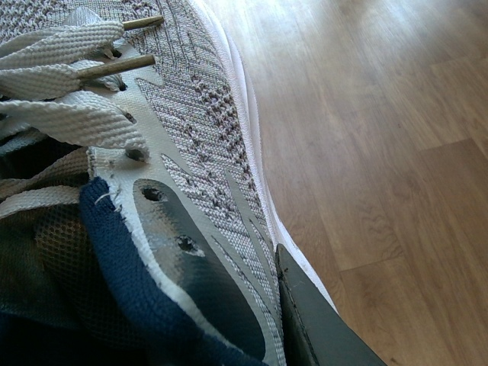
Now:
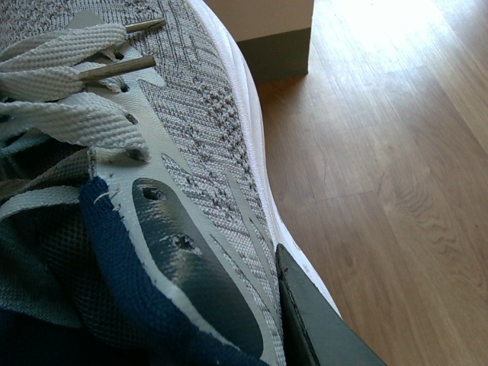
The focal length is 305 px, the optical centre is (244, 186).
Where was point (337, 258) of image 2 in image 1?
[336, 257]
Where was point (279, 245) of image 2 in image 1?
on the gripper
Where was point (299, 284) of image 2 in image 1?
on the gripper
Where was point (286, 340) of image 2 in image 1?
on the gripper
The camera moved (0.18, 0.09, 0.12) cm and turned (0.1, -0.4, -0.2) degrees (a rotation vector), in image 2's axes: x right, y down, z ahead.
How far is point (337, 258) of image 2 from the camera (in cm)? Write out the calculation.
In image 1: (336, 257)
Lens distortion: small
Corrected for the turn = (336, 257) rotated by (-0.1, 0.4, 0.2) degrees = (338, 258)
Parallax in x = 338 − 337 = 1 px, too small to triangulate
Depth ≈ 49.9 cm
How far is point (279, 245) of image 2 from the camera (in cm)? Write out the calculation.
In image 1: it moves with the camera, so can't triangulate
Depth ≈ 9.1 cm
